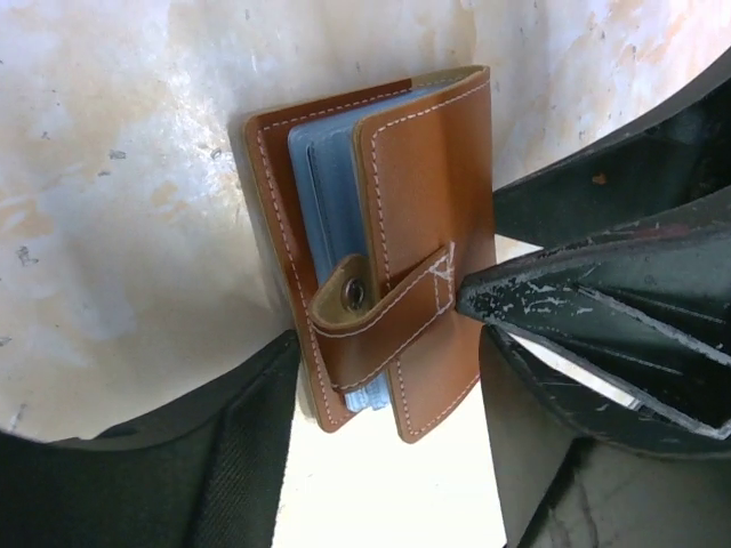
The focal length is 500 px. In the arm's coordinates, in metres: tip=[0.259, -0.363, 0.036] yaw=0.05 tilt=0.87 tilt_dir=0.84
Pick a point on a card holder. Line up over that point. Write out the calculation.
Card holder: pixel (380, 325)
Going straight down, the gripper lands at: (390, 338)
Offset right in the image ≈ -0.011 m
Offset up in the image ≈ 0.011 m
Image right, in the arm's axes = (cos(yaw), sin(yaw)) = (cos(0.05), sin(0.05)) = (0.999, 0.050)
Image up, in the arm's axes = (-sin(yaw), cos(yaw)) = (-0.050, 0.999)
Move = offset right · image right + offset up · image up = -0.011 · (0.999, 0.050) + 0.011 · (-0.050, 0.999) = (-0.012, 0.010) m
Target = tip + move = (0.259, -0.363) + (-0.012, 0.010) = (0.247, -0.353) m
Length of the move = √((-0.012)² + 0.010²) = 0.016 m
Lined up before moving (within 0.02 m)? 0.016 < 0.02, so yes
